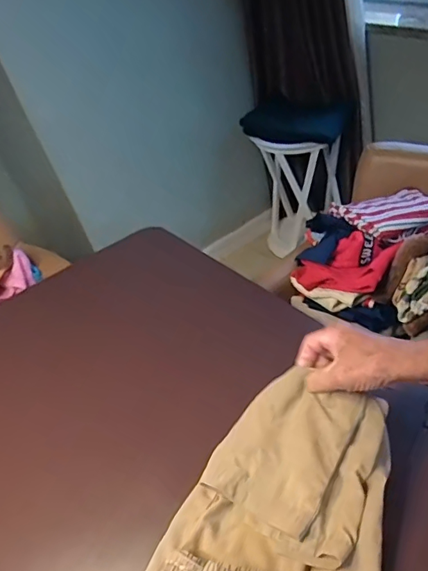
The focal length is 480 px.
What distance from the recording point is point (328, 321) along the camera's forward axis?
1080 millimetres

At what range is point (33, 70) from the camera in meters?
1.79

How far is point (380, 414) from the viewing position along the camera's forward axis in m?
0.51

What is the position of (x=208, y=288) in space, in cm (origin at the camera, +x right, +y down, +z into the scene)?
(0.1, 1.2, 93.3)

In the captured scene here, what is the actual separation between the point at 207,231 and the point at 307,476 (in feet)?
6.16

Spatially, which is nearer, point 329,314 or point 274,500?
point 274,500

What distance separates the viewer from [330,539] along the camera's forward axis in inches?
19.03

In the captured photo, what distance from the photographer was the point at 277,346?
85.6 cm

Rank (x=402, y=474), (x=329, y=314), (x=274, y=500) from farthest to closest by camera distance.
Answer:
(x=329, y=314), (x=402, y=474), (x=274, y=500)

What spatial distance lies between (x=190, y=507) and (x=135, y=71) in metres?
1.70

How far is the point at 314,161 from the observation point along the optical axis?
2.00 m

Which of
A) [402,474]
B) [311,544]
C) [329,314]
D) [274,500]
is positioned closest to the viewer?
[311,544]

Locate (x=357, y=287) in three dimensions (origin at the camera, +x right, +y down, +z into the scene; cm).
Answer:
(31.6, 0.7, 99.9)

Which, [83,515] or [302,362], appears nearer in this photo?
[302,362]

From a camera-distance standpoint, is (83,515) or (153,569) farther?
(83,515)

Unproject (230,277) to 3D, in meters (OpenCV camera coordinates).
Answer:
(0.042, -0.009, 0.953)

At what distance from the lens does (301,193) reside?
209.4 cm

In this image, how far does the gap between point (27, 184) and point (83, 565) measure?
6.518ft

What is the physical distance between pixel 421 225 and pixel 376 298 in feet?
0.63

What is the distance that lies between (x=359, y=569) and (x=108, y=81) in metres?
1.83

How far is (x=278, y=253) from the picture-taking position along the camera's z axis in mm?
2365

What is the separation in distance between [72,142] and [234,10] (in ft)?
2.47

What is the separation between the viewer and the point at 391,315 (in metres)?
1.04
